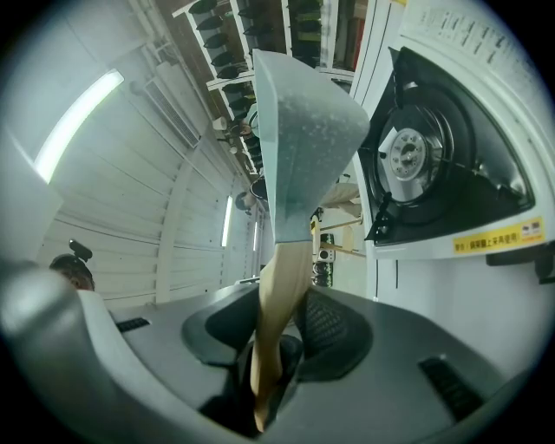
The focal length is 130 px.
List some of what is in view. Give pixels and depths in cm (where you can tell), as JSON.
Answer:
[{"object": "handle", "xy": [278, 303], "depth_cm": 7.3}, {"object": "pan", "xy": [303, 147], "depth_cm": 6.8}, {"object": "burner", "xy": [408, 156]}]

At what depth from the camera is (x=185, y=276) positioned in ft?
6.29

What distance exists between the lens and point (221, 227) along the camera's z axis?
325.8 cm

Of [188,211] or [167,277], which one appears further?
[188,211]

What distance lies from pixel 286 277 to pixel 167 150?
241.3 cm

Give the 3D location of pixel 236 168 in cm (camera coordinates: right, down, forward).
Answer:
(-122.2, -154.4, 354.4)

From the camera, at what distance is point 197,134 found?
5.536 feet

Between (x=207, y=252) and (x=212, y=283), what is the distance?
2.566 feet

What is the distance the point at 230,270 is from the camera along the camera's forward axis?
3705mm

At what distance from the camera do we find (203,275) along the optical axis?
2442mm

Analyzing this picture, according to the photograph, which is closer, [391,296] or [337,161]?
[337,161]

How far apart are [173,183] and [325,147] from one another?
2.38 meters

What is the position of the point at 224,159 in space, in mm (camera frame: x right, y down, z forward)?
(-1442, -1668, 3135)

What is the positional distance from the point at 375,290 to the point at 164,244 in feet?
7.24

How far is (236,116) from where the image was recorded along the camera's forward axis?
56.66 inches

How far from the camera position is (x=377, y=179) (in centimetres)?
17.1

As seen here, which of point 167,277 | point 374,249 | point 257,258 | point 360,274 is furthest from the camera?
point 257,258

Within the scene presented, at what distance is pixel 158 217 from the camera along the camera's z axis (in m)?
1.44
